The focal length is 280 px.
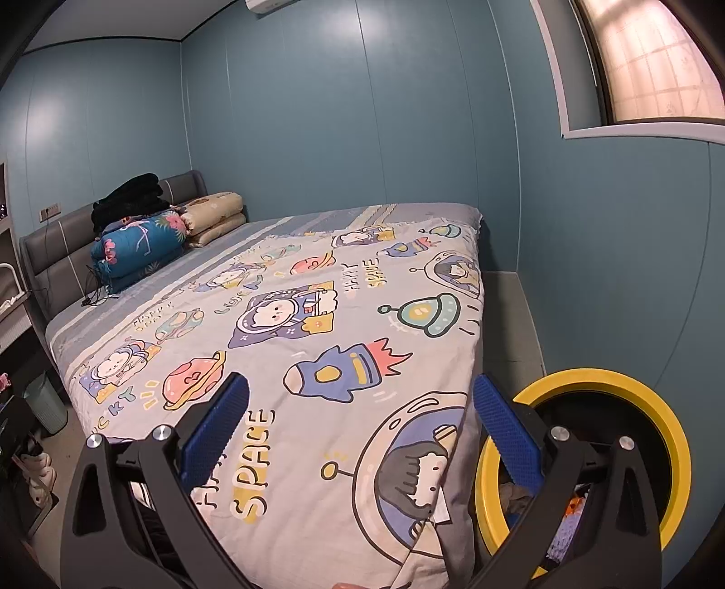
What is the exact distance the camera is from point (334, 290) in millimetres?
729

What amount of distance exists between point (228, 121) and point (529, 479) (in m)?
2.63

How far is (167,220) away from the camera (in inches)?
54.73

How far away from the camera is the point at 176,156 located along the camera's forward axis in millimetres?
1967

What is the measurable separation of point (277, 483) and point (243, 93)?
8.162 ft

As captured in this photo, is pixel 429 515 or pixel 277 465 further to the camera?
pixel 277 465

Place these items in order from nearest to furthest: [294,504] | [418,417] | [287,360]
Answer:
[294,504], [418,417], [287,360]

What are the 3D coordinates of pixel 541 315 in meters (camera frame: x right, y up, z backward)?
(0.802, -0.090, -1.063)

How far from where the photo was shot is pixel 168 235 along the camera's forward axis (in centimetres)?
138.9

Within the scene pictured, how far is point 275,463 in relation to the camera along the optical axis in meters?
0.29

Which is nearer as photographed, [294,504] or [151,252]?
[294,504]

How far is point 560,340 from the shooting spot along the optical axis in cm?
79.4

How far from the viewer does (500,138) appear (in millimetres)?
1324

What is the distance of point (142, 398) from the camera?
1.341 ft

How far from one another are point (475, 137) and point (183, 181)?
2.42m

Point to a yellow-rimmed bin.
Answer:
(653, 399)

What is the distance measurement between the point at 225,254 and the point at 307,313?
3.086ft

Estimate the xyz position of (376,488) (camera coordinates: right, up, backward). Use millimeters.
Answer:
(15, -211, -250)
